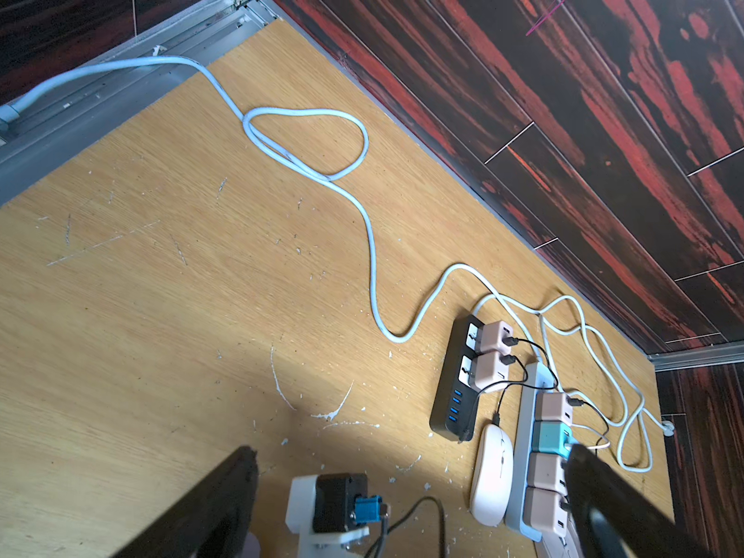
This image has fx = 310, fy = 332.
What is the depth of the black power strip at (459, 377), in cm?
39.9
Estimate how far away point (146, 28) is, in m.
0.383
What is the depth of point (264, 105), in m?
0.416
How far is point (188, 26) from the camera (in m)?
0.403
